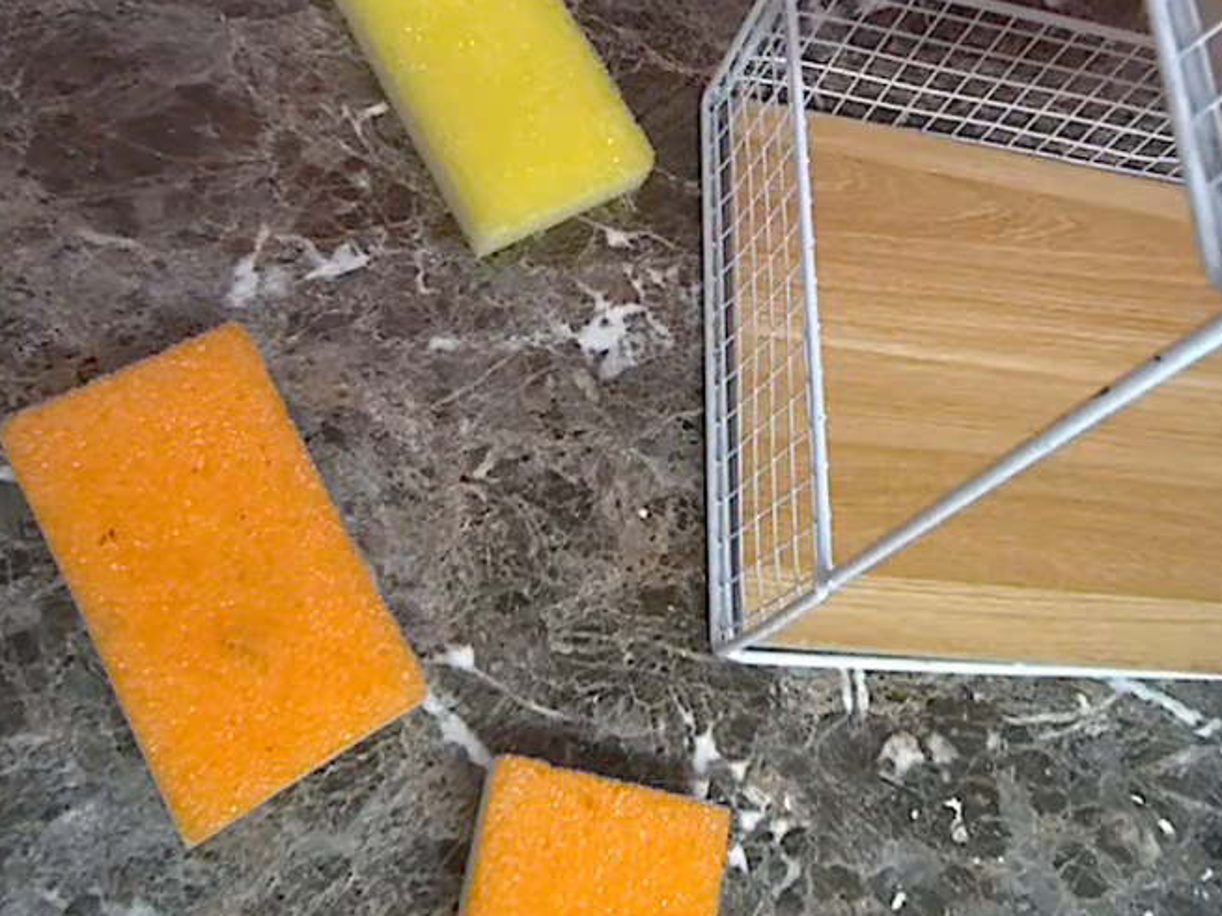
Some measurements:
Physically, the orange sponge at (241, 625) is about 115 millimetres in length.
